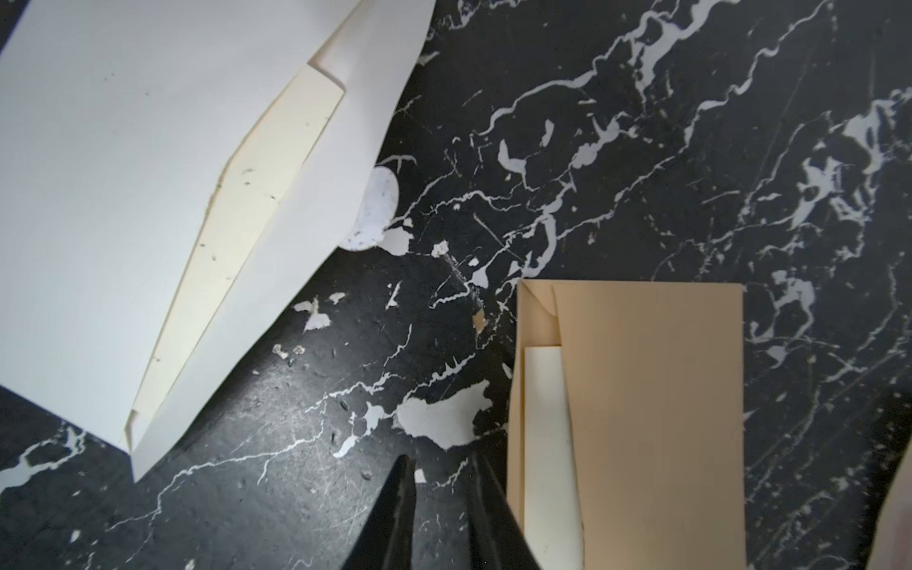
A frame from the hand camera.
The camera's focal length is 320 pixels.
What vertical jog, in the tool frame, puts the fingertips in line with the white envelope, in cm? A rough figure will do. -> up: 6
distance camera the cream sheet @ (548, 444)
Answer in cm. A rough figure will do. Number only. -> 13
Does aligning the hand with the white envelope involve moving right? (yes/no) -> No
Does reaching the cream sheet mean moving the hand left or right? -> right
